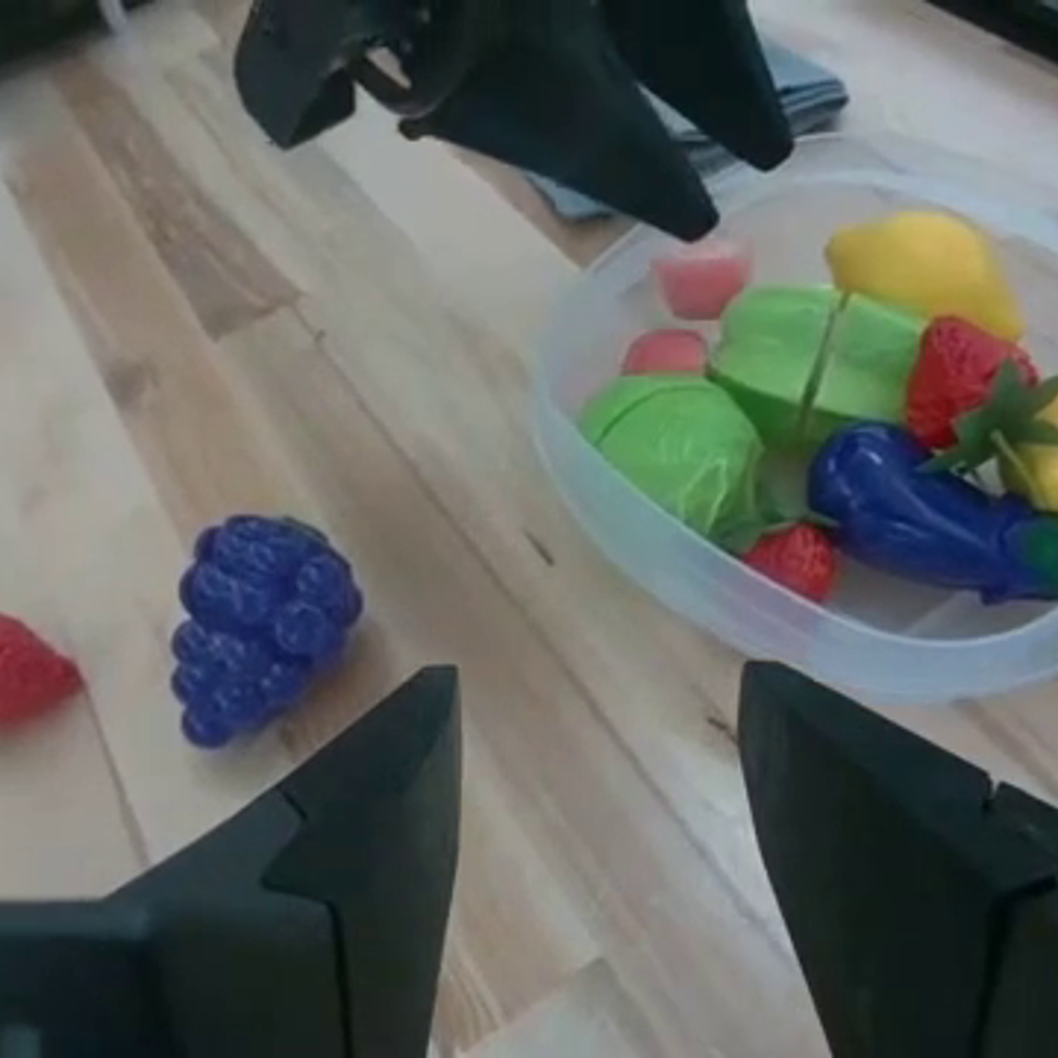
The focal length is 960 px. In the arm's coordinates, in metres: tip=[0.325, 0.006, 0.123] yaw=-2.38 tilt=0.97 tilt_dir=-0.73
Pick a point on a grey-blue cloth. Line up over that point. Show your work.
Grey-blue cloth: at (812, 89)
Going straight down, the gripper lands at: (623, 951)
Gap right in the picture ≈ 0.098 m
Gap up in the picture ≈ 0.326 m
Picture right, in the arm's axes = (cos(yaw), sin(yaw)) = (cos(-2.38), sin(-2.38)) = (-0.724, -0.690)
Picture up, in the arm's axes = (-sin(yaw), cos(yaw)) = (0.690, -0.724)
Move = gap right · picture right + gap up · picture up = 0.098 · (-0.724, -0.690) + 0.326 · (0.690, -0.724) = (0.154, -0.304) m
New position = tip + move = (0.325, 0.006) + (0.154, -0.304) = (0.479, -0.298) m
Length of the move = √(0.154² + (-0.304)²) = 0.341 m
Lined up already (within 0.02 m)? 0.341 ≥ 0.02, so no
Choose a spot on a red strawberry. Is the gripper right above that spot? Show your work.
Red strawberry: at (792, 553)
Going straight down, the gripper lands at: (623, 951)
Gap right in the picture ≈ 0.049 m
Gap up in the picture ≈ 0.086 m
Picture right, in the arm's axes = (cos(yaw), sin(yaw)) = (cos(-2.38), sin(-2.38)) = (-0.724, -0.690)
Picture up, in the arm's axes = (-sin(yaw), cos(yaw)) = (0.690, -0.724)
Move = gap right · picture right + gap up · picture up = 0.049 · (-0.724, -0.690) + 0.086 · (0.690, -0.724) = (0.024, -0.096) m
New position = tip + move = (0.325, 0.006) + (0.024, -0.096) = (0.349, -0.090) m
Length of the move = √(0.024² + (-0.096)²) = 0.099 m
Lined up (within 0.02 m)? 0.099 ≥ 0.02, so no
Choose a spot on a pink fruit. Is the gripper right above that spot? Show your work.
Pink fruit: at (668, 351)
Going straight down, the gripper lands at: (623, 951)
Gap right in the picture ≈ 0.024 m
Gap up in the picture ≈ 0.165 m
Picture right, in the arm's axes = (cos(yaw), sin(yaw)) = (cos(-2.38), sin(-2.38)) = (-0.724, -0.690)
Picture up, in the arm's axes = (-sin(yaw), cos(yaw)) = (0.690, -0.724)
Move = gap right · picture right + gap up · picture up = 0.024 · (-0.724, -0.690) + 0.165 · (0.690, -0.724) = (0.096, -0.136) m
New position = tip + move = (0.325, 0.006) + (0.096, -0.136) = (0.421, -0.130) m
Length of the move = √(0.096² + (-0.136)²) = 0.166 m
Lined up (within 0.02 m)? 0.166 ≥ 0.02, so no
